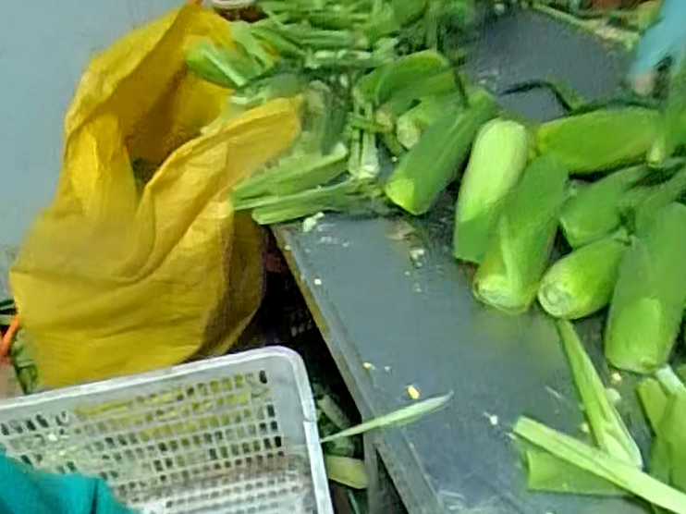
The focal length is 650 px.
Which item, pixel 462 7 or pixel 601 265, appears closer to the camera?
pixel 601 265

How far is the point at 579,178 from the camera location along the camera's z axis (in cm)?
85.1

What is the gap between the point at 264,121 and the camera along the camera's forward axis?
107.0cm

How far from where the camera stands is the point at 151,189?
44.33 inches

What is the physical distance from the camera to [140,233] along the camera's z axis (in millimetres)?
1142

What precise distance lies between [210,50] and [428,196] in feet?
1.846

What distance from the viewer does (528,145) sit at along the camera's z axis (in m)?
0.855

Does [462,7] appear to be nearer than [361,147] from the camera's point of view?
No

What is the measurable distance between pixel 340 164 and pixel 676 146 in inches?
18.38

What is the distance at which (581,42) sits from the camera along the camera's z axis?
1268 millimetres

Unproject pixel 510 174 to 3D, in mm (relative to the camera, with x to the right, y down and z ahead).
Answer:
(219, -108, 853)

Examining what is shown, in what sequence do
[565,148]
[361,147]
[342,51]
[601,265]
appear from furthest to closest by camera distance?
[342,51] → [361,147] → [565,148] → [601,265]

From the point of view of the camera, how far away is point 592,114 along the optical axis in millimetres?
850

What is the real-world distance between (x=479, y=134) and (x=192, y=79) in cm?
62.3

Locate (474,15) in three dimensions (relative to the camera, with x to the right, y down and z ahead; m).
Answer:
(0.277, -0.508, 1.376)

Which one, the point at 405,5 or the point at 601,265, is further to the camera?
the point at 405,5

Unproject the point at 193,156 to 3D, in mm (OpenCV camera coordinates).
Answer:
(-252, -169, 1106)

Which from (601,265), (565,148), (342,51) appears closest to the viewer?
(601,265)

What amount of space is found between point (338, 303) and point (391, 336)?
9.0 centimetres

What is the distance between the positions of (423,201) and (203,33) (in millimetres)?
601

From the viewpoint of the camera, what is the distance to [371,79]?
115.8 cm

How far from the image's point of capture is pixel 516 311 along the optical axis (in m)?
0.801

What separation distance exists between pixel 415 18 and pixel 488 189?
2.070 feet
